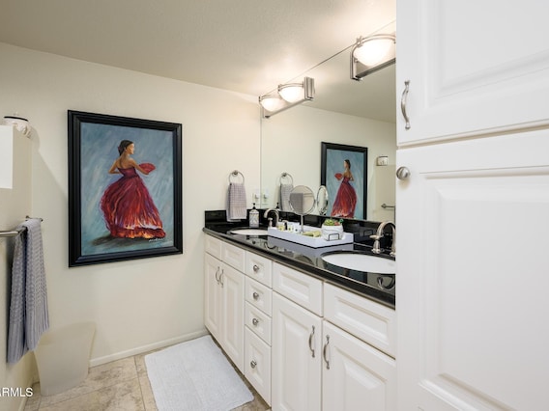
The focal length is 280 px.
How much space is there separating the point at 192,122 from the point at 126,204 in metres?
0.88

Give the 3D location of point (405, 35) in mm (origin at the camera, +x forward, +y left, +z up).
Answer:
(802, -368, 480)

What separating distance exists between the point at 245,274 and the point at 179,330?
44.1 inches

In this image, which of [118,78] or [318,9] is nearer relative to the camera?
[318,9]

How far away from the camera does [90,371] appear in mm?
2039

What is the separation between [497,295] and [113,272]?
2349 millimetres

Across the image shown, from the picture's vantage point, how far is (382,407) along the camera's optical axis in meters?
0.94

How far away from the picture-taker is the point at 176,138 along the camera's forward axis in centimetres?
235

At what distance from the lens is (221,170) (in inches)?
103

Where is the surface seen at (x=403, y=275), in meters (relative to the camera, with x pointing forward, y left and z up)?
(0.81, -0.37, -0.20)

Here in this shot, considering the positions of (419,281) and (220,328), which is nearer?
(419,281)

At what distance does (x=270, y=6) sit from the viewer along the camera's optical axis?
145cm

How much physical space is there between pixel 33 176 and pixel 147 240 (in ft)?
2.81

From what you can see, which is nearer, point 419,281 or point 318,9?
point 419,281

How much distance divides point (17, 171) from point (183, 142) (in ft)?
3.70

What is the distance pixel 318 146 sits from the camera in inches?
87.5

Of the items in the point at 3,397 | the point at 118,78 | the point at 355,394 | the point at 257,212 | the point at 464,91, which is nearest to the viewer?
the point at 464,91

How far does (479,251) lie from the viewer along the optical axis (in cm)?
65

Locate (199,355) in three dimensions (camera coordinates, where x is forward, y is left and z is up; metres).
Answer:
(2.22, 0.59, -1.18)

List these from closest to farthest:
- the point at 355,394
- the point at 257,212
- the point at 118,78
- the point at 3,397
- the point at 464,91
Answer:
the point at 464,91
the point at 355,394
the point at 3,397
the point at 118,78
the point at 257,212

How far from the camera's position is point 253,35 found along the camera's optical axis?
1717 millimetres

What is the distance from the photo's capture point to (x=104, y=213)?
6.92ft

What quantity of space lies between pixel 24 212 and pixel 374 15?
2320mm
